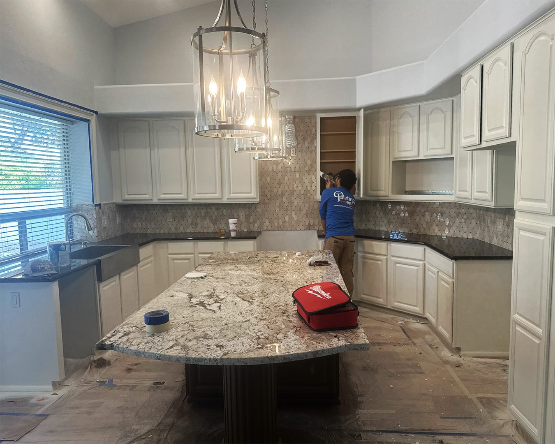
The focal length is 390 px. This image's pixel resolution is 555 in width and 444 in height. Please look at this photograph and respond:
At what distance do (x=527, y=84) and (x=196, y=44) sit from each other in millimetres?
1826

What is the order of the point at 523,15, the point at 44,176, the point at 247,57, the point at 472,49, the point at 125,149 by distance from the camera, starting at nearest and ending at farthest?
the point at 247,57
the point at 523,15
the point at 472,49
the point at 44,176
the point at 125,149

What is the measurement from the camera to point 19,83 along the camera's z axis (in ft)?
10.4

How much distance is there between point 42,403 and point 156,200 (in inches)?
106

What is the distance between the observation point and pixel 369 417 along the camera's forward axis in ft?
8.11

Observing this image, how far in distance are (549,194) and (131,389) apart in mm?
2955

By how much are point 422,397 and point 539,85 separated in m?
2.08

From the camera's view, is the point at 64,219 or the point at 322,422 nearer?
the point at 322,422

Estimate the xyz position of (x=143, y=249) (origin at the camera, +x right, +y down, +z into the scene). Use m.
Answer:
(-1.52, 0.32, 4.39)

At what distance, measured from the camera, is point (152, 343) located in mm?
1615

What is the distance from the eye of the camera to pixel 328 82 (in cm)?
446

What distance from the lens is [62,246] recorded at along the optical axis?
123 inches

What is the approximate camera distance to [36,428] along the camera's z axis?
7.93 ft

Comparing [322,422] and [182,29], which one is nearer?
[322,422]

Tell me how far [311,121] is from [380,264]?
200 centimetres

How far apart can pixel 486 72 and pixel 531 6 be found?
2.38ft

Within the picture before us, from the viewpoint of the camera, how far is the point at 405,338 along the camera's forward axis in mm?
3678

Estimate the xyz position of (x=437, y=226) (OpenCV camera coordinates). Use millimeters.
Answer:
(1852, 50, 4484)

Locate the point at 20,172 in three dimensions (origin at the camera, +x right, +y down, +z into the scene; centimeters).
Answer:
(-221, -42, 333)

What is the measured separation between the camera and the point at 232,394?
1855 millimetres

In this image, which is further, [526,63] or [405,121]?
[405,121]

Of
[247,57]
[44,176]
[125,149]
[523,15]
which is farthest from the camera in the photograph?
[125,149]

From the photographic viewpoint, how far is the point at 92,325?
3469 millimetres
